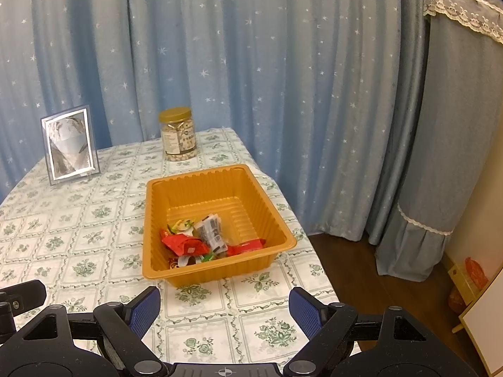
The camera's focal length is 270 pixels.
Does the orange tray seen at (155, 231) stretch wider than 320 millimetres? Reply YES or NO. NO
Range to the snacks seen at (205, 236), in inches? 17.4 inches
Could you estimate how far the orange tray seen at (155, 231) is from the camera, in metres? 0.423 metres
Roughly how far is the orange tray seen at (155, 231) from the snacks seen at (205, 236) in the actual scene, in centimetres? 8.3 centimetres
